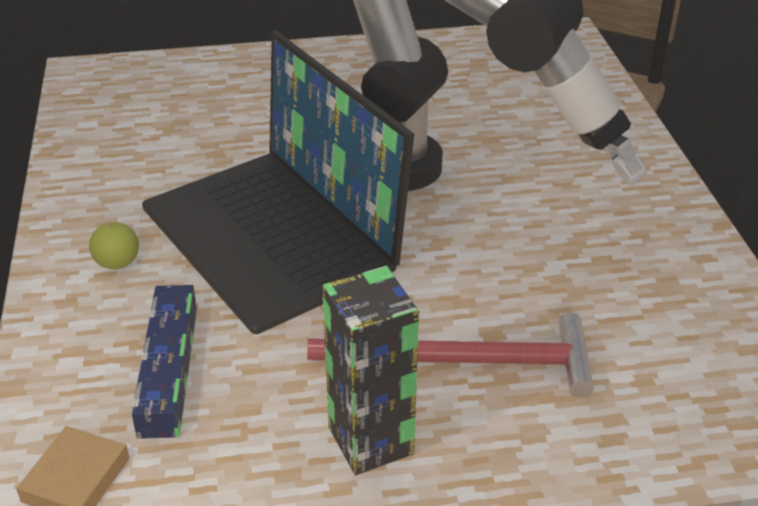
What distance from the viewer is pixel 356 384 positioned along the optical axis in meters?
0.97

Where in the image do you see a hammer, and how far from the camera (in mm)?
[508, 353], 1163 mm

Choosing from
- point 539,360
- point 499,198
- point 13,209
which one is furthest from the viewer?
point 13,209

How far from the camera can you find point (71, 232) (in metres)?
1.37

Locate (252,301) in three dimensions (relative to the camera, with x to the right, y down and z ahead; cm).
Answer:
(-15.3, 5.9, 124.3)

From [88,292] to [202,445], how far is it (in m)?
0.30

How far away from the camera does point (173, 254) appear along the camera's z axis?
52.37 inches

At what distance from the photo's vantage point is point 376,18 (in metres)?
1.31

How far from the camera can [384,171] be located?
1250 mm

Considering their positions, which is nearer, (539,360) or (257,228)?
(539,360)

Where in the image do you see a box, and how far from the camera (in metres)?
(371, 368), 0.967 metres

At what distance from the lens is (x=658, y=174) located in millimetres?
1470

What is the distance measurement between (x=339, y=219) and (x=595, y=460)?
482 millimetres

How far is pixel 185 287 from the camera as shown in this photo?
4.004ft

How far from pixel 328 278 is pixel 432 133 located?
0.38 meters

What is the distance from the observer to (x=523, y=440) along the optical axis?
109.2 cm

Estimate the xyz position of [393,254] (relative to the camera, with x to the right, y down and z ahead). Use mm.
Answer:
(18, 1, 1290)

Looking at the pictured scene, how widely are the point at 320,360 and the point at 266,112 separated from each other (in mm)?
552

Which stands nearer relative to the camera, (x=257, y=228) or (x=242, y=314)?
(x=242, y=314)
